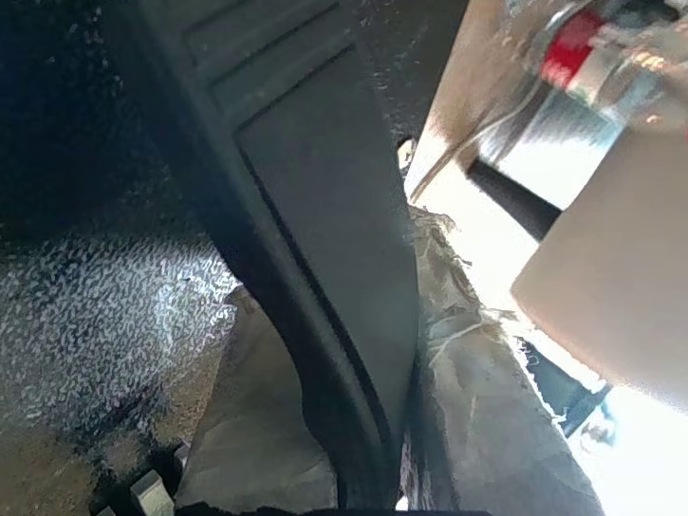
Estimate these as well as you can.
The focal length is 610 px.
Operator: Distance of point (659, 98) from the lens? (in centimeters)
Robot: 51.5 cm
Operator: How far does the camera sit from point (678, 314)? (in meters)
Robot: 0.615 m
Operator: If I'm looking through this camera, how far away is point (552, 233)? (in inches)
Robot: 27.8 in
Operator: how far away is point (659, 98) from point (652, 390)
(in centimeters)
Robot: 29.7 cm
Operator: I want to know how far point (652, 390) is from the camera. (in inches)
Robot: 25.1 in
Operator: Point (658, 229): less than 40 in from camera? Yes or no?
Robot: yes
